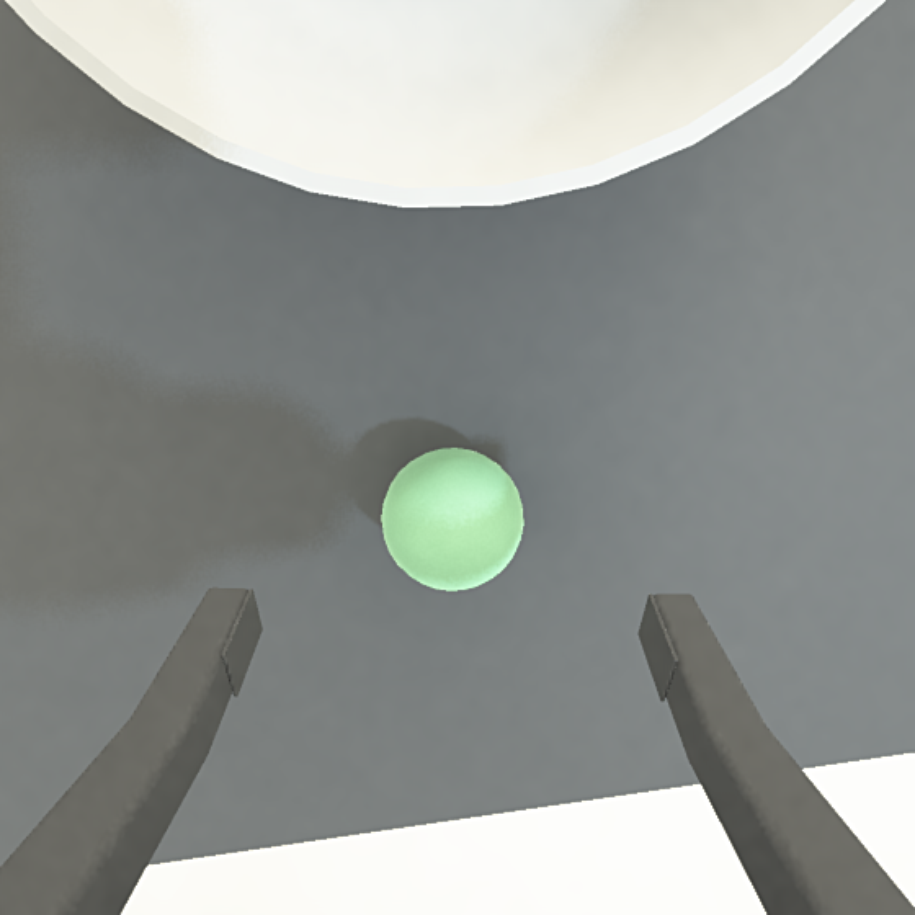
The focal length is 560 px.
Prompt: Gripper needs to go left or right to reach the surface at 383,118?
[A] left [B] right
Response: [A] left

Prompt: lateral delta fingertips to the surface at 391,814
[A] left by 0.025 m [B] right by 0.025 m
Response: [A] left by 0.025 m

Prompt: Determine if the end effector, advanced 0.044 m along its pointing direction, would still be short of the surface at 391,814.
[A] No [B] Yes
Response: [A] No

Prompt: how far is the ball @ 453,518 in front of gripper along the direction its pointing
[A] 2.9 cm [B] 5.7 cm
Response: [A] 2.9 cm

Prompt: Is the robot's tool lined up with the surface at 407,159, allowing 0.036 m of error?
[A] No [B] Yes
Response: [A] No

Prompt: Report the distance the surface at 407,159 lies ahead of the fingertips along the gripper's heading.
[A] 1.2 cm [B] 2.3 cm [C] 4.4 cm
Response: [C] 4.4 cm

